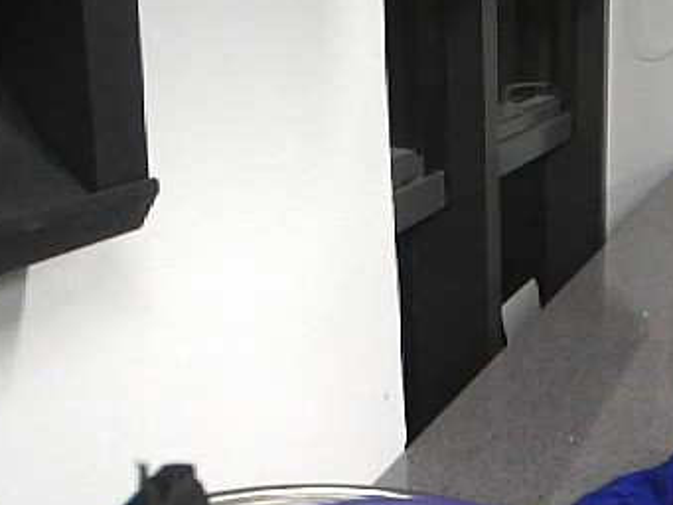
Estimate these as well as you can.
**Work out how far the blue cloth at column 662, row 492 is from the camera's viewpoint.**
around 74.5 cm

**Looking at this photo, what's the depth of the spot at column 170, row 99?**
around 55.4 cm

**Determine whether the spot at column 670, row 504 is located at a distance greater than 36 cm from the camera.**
yes

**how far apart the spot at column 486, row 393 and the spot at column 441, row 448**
around 12.8 cm

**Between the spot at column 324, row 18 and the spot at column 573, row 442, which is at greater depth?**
the spot at column 573, row 442

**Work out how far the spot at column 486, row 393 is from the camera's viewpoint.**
around 99.7 cm

